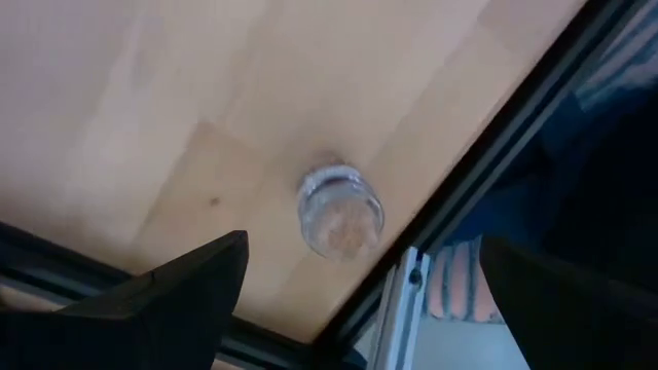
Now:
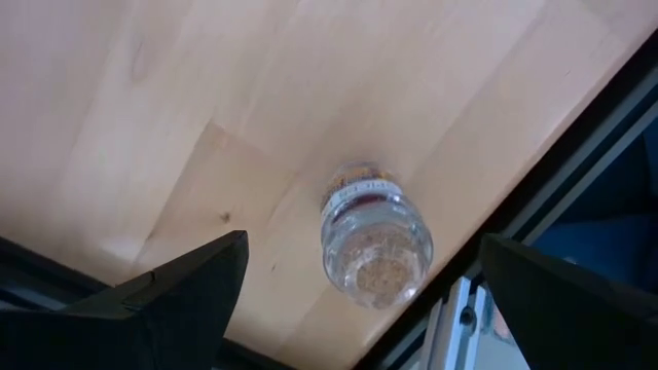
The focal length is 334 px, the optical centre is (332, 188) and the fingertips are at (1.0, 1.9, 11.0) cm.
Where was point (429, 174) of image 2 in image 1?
[381, 162]
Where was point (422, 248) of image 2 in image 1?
[375, 216]
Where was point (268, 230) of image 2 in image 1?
[252, 211]
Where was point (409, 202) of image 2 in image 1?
[366, 183]
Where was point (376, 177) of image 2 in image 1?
[341, 164]
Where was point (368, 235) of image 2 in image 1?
[336, 207]
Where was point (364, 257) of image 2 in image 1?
[333, 223]
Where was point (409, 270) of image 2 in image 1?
[366, 232]
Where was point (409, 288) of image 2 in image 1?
[367, 245]
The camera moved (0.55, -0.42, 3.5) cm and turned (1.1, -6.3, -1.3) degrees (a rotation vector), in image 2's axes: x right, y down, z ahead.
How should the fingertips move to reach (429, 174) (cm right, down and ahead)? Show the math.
In image 1: (381, 162)
Lens distortion: small
With the camera's turn undone = (381, 162) rotated by (-1.1, 6.3, 1.3) degrees = (420, 169)
Shift in x = 420 - 429 = -9 px, too small to triangulate
Depth by eye ≈ 16.2 cm
Right of the camera = (x - centre x) × depth / focal length = (429 - 332) × 16.2 / 334 = 4.7 cm
Down from the camera = (y - centre y) × depth / focal length = (174 - 188) × 16.2 / 334 = -0.7 cm
Offset = (right, down, depth) - fingertips = (4.7, -0.7, 16.2) - (1.0, 1.9, 11.0) = (3.7, -2.6, 5.2) cm
Would the fingertips close on that exact spot? no
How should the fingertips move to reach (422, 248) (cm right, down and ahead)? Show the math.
In image 1: (375, 216)
Lens distortion: small
With the camera's turn undone = (375, 216) rotated by (-1.1, 6.3, 1.3) degrees = (412, 225)
Shift in y = 225 - 248 = -23 px
Pixels from centre = 225 - 188 = 37 px
Depth = (focal length × move down - pixels from centre × move ahead) / shift = (334 × (-0.42) - 37 × 3.5) / (-23) = (-140.28 - 129.5) / (-23) = -269.78 / (-23) = 11.7 cm
Right of the camera = (x - centre x) × depth / focal length = (422 - 332) × 11.7 / 334 = 3.2 cm
Down from the camera = (y - centre y) × depth / focal length = (248 - 188) × 11.7 / 334 = 2.1 cm
Offset = (right, down, depth) - fingertips = (3.2, 2.1, 11.7) - (1.0, 1.9, 11.0) = (2.2, 0.2, 0.7) cm
Would the fingertips close on that exact spot? maybe
